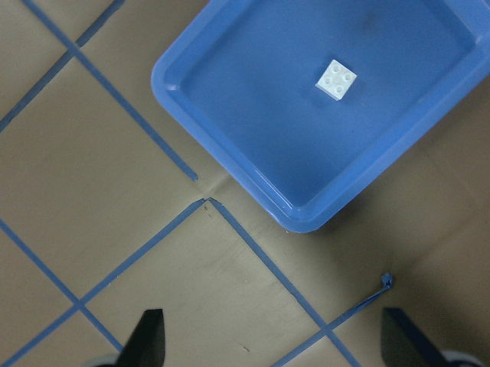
Would lining up on the shallow glossy blue plastic tray located at (235,79) mean heading right? no
How far should I advance the hand so its fingertips are level with the shallow glossy blue plastic tray located at (235,79)? 28.4 cm.
Homework: given the wrist camera view, must the robot's hand move up or down to point directly at the shallow glossy blue plastic tray located at (235,79)? Up, toward the shallow glossy blue plastic tray located at (235,79).
